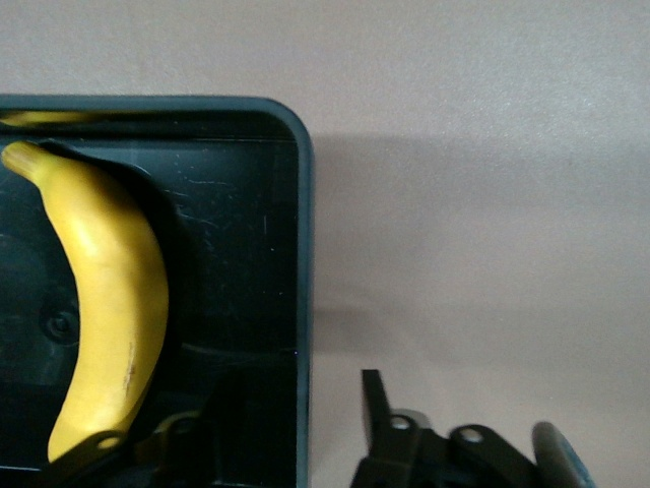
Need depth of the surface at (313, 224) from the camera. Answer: ~11.5 centimetres
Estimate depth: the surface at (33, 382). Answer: ~23.4 centimetres
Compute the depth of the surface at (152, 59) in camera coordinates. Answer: ~19.2 centimetres
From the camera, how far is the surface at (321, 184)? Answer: ~20.2 centimetres
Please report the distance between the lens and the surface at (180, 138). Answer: ~19.1 centimetres
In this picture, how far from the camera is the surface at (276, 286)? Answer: ~20.9 centimetres
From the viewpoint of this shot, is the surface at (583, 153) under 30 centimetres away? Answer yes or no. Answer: yes
